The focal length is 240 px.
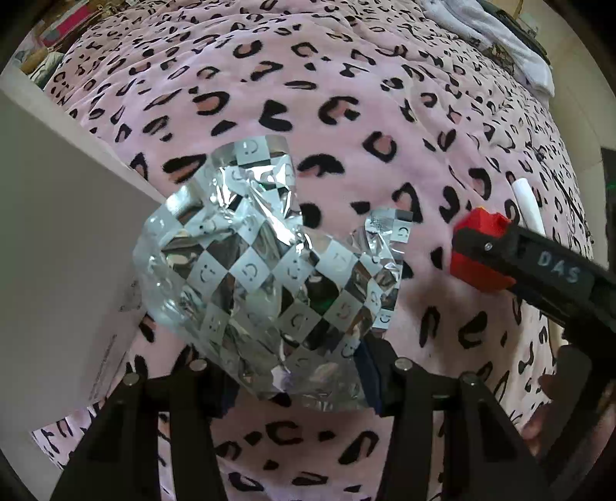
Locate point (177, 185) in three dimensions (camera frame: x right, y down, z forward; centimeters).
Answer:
(-9.2, -5.4, 15.3)

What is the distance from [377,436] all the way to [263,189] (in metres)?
0.183

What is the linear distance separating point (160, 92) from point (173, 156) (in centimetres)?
10.7

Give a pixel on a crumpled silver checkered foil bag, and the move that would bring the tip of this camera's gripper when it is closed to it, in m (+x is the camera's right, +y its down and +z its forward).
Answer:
[269, 269], offset (-0.010, -0.031, -0.056)

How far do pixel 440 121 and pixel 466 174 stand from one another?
0.218 feet

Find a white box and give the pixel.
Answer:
[65,251]

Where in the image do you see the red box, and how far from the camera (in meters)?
(477, 273), 0.139 meters

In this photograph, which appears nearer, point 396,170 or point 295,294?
point 295,294

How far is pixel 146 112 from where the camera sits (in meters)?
0.163

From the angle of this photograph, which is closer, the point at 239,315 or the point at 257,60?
the point at 239,315

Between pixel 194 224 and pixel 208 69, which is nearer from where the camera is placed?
pixel 194 224

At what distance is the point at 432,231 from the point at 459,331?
0.083m

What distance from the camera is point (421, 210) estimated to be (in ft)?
0.551

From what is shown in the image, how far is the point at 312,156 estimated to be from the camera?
170mm

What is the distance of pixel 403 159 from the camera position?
17.3cm

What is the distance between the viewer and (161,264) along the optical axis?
3.07 inches

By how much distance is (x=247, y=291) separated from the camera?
0.074 m

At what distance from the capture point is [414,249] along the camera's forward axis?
0.163 m

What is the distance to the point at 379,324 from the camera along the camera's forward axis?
0.112 metres

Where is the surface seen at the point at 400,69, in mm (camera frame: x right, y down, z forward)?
(121, -230, 201)
